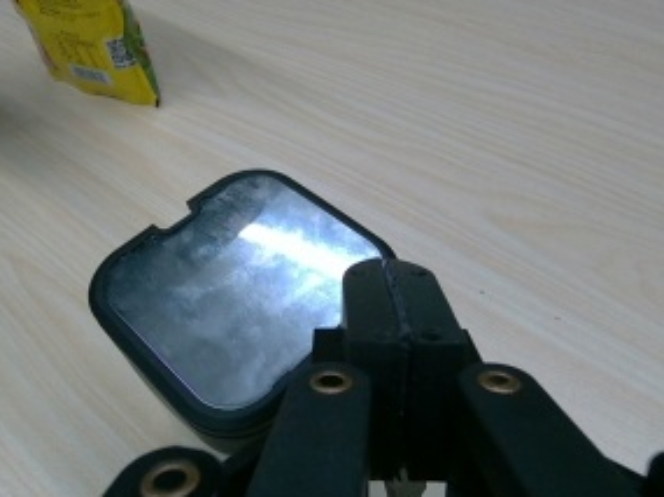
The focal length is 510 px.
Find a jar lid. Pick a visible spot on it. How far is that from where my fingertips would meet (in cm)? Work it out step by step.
Where the fingertips would meet: pixel (379, 297), depth ≈ 11.2 cm
Jar lid: pixel (236, 290), depth ≈ 14.1 cm
Forward = object depth - fingertip depth = 14.1 - 11.2 = 2.9 cm
Right of the fingertips ≈ -3.7 cm
Down from the fingertips ≈ 0.0 cm
Straight-line distance = √(forward² + right² + down²) = √(2.9² + (-3.7)² + 0.0²) = 4.7 cm
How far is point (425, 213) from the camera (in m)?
0.278
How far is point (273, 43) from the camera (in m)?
0.392
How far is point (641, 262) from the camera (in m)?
0.253
